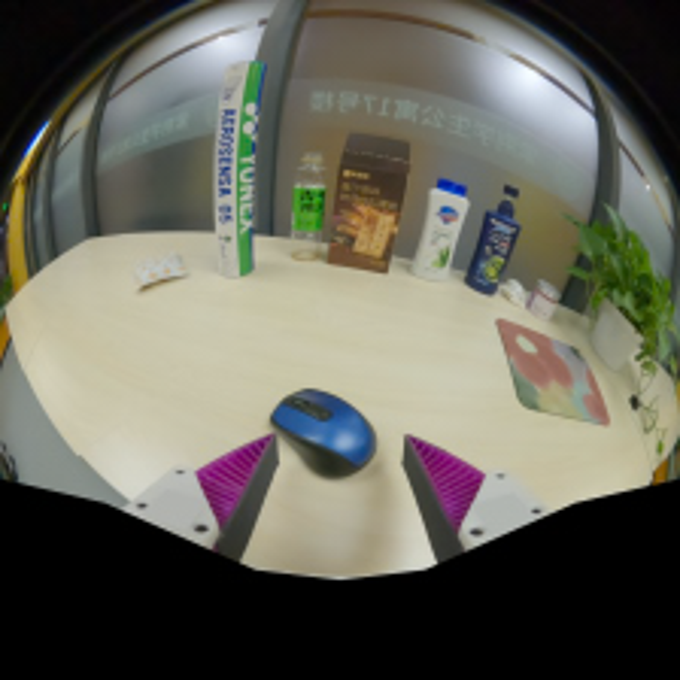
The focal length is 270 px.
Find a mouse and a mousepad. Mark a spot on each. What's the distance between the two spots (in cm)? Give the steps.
Mouse: pixel (329, 432), depth ≈ 18.9 cm
Mousepad: pixel (550, 377), depth ≈ 31.4 cm
Gap in the image plane ≈ 33.9 cm
Depth gap = 31.4 - 18.9 = 12.5 cm
Total distance = sqrt(gap in the image plane^2 + depth gap^2) = sqrt(33.9^2 + 12.5^2) = 36.1 cm
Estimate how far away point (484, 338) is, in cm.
37.1
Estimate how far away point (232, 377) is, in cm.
26.2
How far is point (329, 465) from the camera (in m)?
0.186
